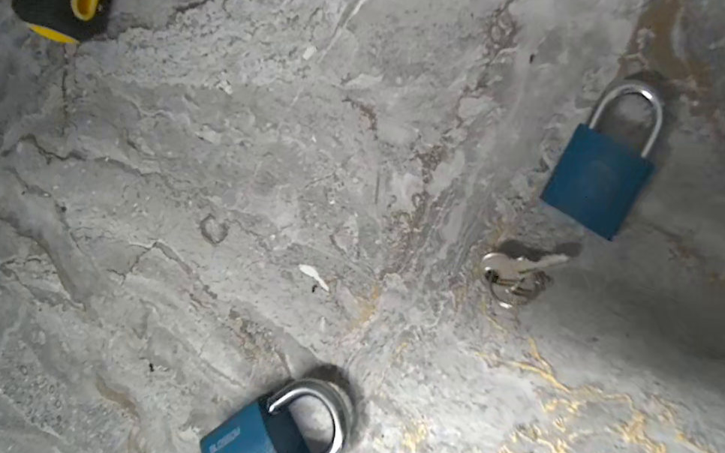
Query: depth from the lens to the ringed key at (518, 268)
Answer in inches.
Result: Roughly 6.2 in.
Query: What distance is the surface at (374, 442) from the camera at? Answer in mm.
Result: Approximately 185 mm.
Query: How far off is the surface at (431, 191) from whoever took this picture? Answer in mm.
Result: About 174 mm.
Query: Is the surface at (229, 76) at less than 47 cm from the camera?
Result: Yes
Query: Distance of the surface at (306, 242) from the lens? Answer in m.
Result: I'd estimate 0.200 m.
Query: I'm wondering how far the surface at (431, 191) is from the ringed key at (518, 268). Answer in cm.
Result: Looks like 3.9 cm.
